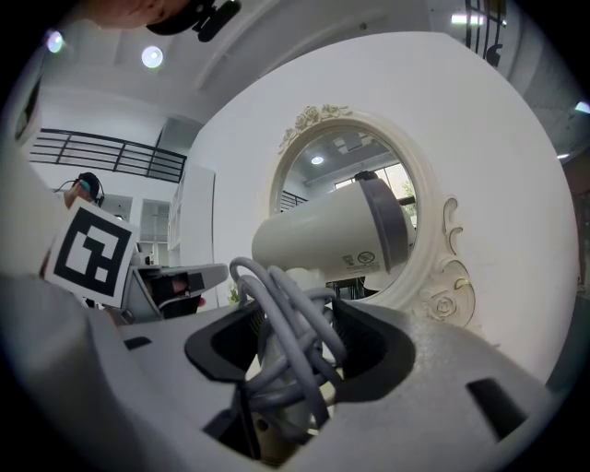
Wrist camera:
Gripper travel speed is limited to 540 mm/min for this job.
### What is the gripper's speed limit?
540 mm/min

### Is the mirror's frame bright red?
No, the mirror's frame is cream-coloured.

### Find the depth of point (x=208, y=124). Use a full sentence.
The distance from the camera to point (x=208, y=124) is 176.6 centimeters.

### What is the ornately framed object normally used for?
It is a mirror, normally used for looking at one's reflection.

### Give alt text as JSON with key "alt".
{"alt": "Fisheye view of a pale cylindrical appliance with a bundled grey cord in front of an ornate mirror"}

